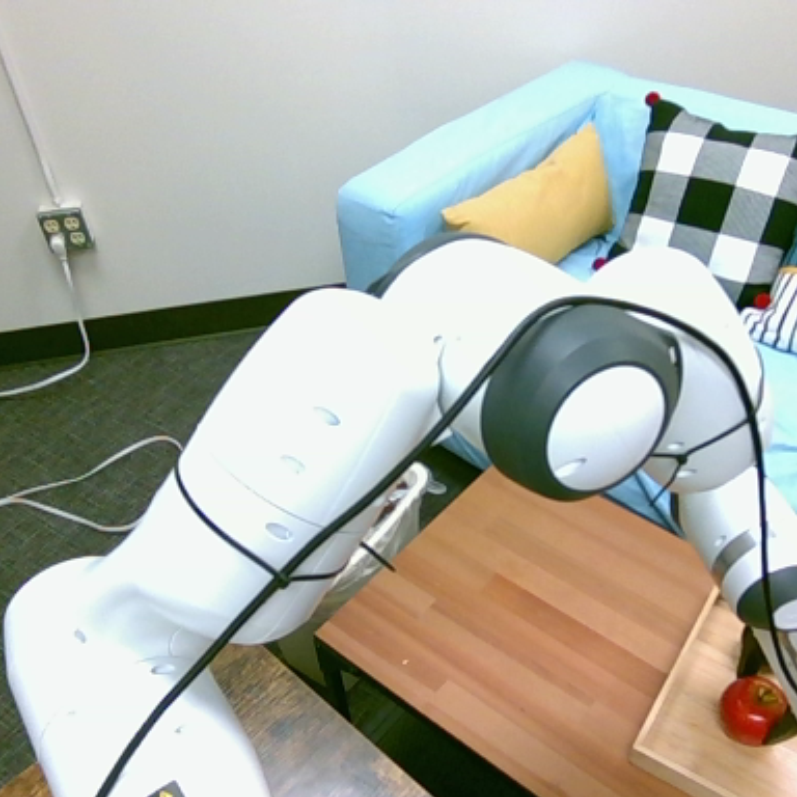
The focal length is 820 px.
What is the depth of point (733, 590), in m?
0.720
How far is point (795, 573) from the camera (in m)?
0.686
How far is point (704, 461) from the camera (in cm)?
53.5
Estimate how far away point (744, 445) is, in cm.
53.3
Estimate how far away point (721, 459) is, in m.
0.535
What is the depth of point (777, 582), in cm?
68.9
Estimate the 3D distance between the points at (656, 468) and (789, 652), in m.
0.405
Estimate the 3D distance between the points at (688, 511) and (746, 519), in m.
0.058
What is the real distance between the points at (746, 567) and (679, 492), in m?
0.175
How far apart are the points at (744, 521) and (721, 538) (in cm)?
2.5
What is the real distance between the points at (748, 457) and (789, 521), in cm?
20.4
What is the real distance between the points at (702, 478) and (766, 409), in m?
0.060
